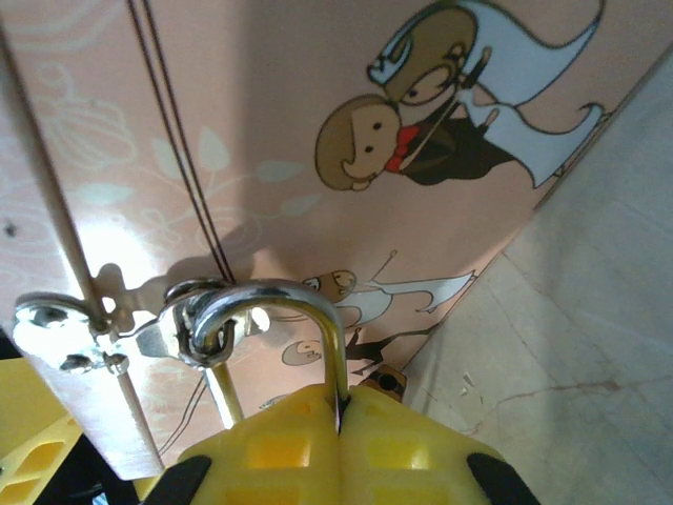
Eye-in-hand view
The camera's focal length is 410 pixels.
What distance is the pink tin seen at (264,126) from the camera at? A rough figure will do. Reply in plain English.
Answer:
Relative to the camera, the pink tin seen at (264,126) sits at a depth of 6 cm.
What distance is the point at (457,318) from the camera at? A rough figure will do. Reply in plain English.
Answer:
Relative to the camera, the point at (457,318) sits at a depth of 10 cm.
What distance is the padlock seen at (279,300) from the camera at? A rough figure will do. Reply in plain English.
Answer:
Relative to the camera, the padlock seen at (279,300) sits at a depth of 8 cm.
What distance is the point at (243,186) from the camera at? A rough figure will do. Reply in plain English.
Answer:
Relative to the camera, the point at (243,186) sits at a depth of 6 cm.
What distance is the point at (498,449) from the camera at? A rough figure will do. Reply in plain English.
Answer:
Relative to the camera, the point at (498,449) sits at a depth of 8 cm.
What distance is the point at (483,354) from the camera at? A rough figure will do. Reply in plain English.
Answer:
Relative to the camera, the point at (483,354) sits at a depth of 9 cm.
